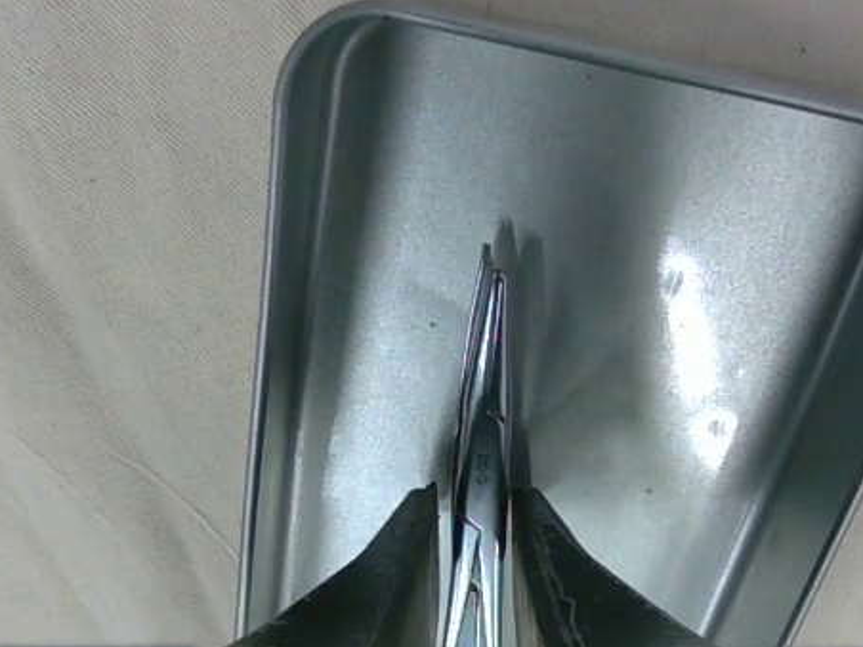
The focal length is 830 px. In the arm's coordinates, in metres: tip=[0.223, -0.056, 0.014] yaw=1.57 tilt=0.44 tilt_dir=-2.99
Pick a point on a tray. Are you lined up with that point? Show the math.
Tray: at (747, 216)
Spot straight below the gripper: (473, 504)
Error right in the image ≈ 0.043 m
Error up in the image ≈ 0.052 m
Image right, in the arm's axes = (cos(yaw), sin(yaw)) = (cos(1.57), sin(1.57)) = (0.001, 1.000)
Image up, in the arm's axes = (-sin(yaw), cos(yaw)) = (-1.000, 0.001)
Move = error right * image right + error up * image up = 0.043 * (0.001, 1.000) + 0.052 * (-1.000, 0.001) = (-0.052, 0.043) m
New position = tip + move = (0.223, -0.056) + (-0.052, 0.043) = (0.171, -0.013) m
Distance to move = sqrt((-0.052)^2 + 0.043^2) = 0.067 m
Lined up (within 0.02 m)? 0.067 >= 0.02, so no
